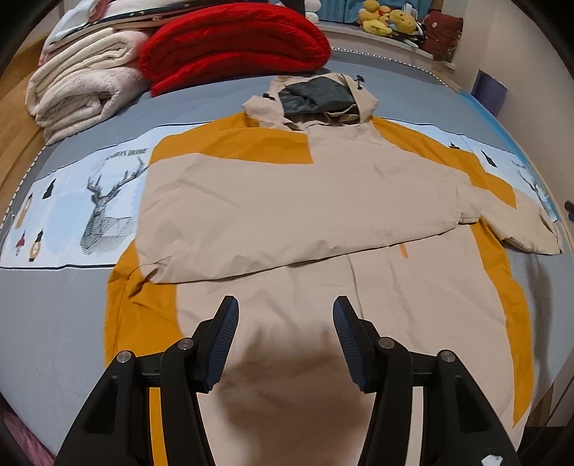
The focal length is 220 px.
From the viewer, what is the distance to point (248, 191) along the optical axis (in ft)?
0.892

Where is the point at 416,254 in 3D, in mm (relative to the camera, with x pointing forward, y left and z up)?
(246, -165, -14)

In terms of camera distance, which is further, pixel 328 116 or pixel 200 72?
pixel 200 72

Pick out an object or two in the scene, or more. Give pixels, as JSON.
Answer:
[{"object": "cream blanket", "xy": [79, 93]}, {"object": "grey cover", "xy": [53, 322]}, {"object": "pale blue deer-print band", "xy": [100, 200]}, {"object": "red blanket", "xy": [233, 47]}]

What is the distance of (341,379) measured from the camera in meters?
0.176

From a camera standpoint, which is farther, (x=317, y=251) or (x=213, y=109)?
(x=213, y=109)

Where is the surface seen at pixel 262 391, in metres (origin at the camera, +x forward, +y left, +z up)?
(0.170, 0.022, -0.137)

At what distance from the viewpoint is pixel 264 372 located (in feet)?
0.591

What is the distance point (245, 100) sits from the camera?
43.7 cm

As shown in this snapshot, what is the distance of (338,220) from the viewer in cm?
25.4

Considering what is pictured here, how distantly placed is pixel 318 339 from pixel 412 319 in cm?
11.0

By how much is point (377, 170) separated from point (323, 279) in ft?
0.609

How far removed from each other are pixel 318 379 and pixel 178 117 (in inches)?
21.82

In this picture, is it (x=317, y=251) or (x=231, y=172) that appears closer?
(x=317, y=251)

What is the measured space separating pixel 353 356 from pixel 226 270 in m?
0.172

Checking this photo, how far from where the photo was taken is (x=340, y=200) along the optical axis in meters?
0.268

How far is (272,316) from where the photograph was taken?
0.682ft

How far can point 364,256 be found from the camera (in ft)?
0.796
